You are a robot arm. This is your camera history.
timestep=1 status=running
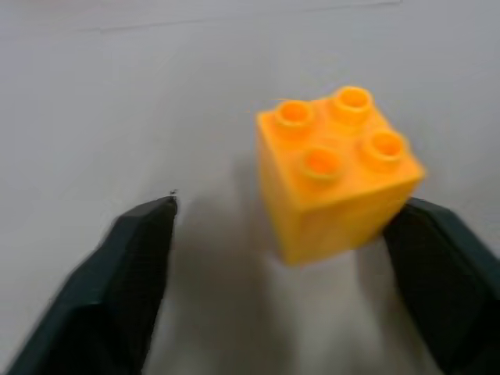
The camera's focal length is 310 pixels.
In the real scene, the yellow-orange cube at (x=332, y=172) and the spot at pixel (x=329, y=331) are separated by two inches, point to point.
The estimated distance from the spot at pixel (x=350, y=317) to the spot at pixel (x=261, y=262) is one inch.
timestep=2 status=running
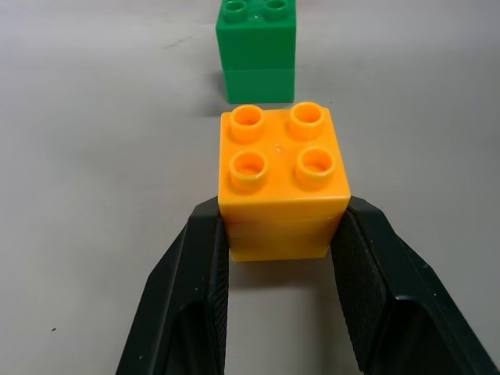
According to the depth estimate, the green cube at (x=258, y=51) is five inches from the camera.
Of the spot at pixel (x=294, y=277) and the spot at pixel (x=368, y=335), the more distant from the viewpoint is the spot at pixel (x=294, y=277).
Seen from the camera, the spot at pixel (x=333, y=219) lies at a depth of three inches.
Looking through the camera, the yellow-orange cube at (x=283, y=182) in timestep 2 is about three inches away.
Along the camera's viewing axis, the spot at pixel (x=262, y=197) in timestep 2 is three inches out.
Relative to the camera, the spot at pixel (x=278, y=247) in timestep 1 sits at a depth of four inches.
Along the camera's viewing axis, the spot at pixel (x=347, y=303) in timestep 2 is three inches out.
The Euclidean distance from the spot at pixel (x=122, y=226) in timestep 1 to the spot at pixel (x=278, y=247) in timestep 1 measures two inches.
